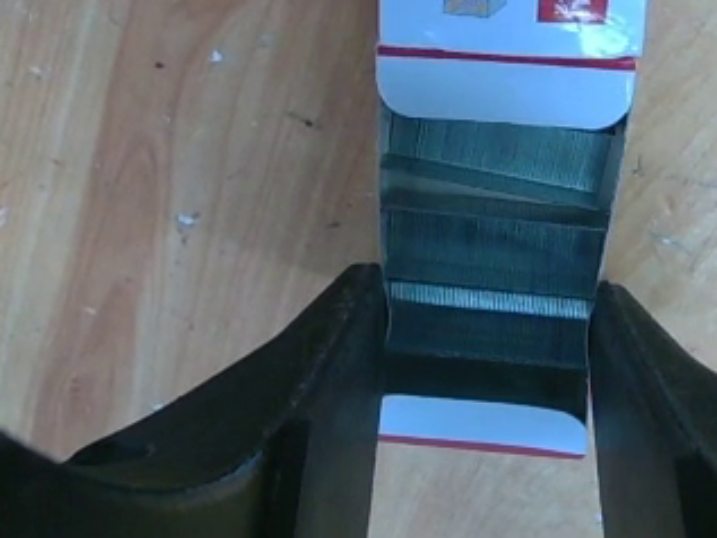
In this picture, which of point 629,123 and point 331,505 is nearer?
point 331,505

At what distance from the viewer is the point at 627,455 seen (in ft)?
0.325

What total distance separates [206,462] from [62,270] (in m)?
0.101

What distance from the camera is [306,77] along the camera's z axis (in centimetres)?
14.3

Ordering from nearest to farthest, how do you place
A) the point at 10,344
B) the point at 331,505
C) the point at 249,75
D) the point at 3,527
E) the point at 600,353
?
1. the point at 3,527
2. the point at 331,505
3. the point at 600,353
4. the point at 249,75
5. the point at 10,344

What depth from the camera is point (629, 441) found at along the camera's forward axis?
0.097 metres

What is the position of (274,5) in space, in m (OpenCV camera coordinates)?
(-0.013, -0.041, 0.139)

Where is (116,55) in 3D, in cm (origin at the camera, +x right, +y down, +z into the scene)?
(-3.9, -3.5, 14.8)

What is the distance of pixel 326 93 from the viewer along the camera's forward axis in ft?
0.471

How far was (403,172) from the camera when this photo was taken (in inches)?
5.41

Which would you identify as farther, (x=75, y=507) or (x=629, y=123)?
(x=629, y=123)

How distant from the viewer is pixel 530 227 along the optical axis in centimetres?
13.7

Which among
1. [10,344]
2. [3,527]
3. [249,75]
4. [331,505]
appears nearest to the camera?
[3,527]

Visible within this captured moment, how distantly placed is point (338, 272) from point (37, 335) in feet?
0.192

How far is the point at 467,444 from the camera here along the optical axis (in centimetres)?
15.1

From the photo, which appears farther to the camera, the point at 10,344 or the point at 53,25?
the point at 10,344

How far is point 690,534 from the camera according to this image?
0.067m

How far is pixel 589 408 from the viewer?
0.144 metres

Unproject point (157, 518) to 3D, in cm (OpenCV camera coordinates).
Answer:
(-1.1, 1.3, 5.1)

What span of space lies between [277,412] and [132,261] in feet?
0.266

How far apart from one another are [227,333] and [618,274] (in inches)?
2.77
